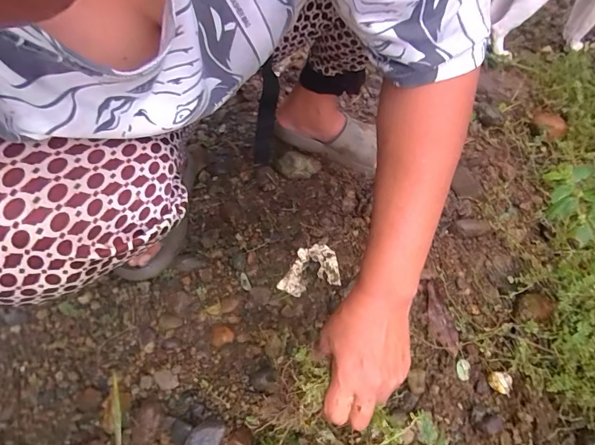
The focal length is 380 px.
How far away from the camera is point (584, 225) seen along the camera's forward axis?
0.32 metres

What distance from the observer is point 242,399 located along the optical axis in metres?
0.46

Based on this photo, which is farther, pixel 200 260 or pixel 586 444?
pixel 200 260

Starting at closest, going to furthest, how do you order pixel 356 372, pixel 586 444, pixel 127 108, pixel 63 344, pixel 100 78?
pixel 100 78 < pixel 127 108 < pixel 356 372 < pixel 586 444 < pixel 63 344

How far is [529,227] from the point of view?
597 millimetres

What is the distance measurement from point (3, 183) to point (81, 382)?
0.37 meters

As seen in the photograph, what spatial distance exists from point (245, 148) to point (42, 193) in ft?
1.68

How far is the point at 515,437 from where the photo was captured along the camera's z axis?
42.6 cm

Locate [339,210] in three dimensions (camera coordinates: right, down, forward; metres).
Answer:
(0.068, -0.019, 0.612)

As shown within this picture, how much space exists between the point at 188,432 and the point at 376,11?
0.45 metres

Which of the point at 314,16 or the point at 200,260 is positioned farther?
the point at 200,260

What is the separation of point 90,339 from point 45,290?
0.31 meters

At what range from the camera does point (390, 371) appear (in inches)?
12.86

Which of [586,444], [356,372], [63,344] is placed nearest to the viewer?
[356,372]

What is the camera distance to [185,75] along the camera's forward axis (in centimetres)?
24.9

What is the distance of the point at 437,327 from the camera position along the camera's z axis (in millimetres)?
498

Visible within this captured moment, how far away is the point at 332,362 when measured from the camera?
1.107ft

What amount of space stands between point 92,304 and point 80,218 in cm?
36.0

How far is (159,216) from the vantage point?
285 mm

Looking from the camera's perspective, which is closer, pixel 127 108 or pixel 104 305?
pixel 127 108

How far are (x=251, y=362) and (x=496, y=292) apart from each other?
0.35 meters

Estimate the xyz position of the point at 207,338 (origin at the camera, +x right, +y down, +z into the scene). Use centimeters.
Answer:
(-12.0, 15.5, 50.3)

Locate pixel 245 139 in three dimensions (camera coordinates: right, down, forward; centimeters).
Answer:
(-9.9, -16.0, 72.4)
